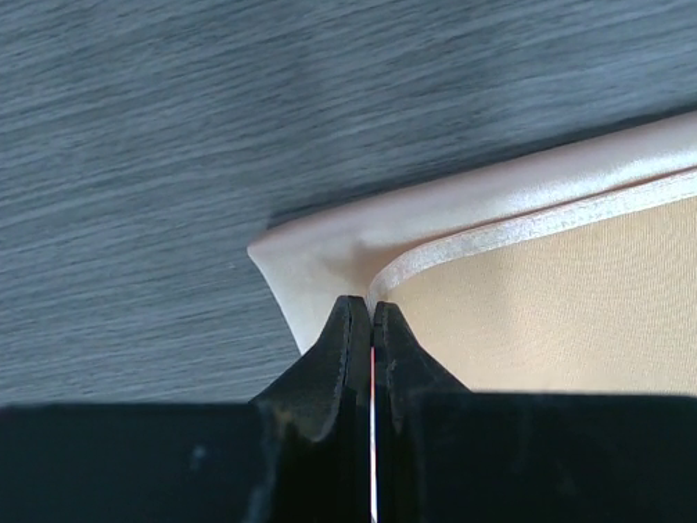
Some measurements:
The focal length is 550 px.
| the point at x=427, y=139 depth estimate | 0.151 meters. |
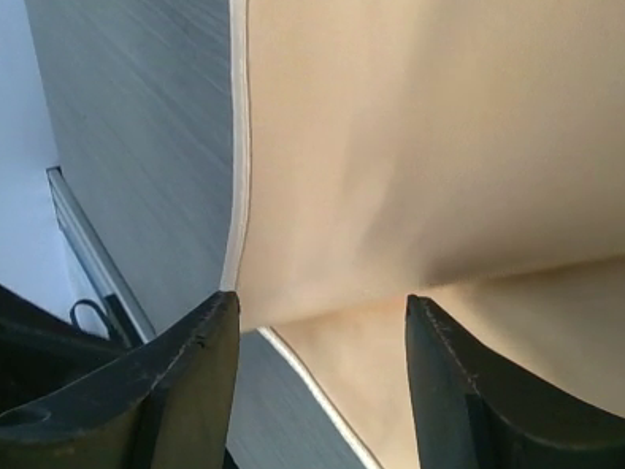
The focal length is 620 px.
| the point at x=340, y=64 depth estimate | 0.169 meters. |
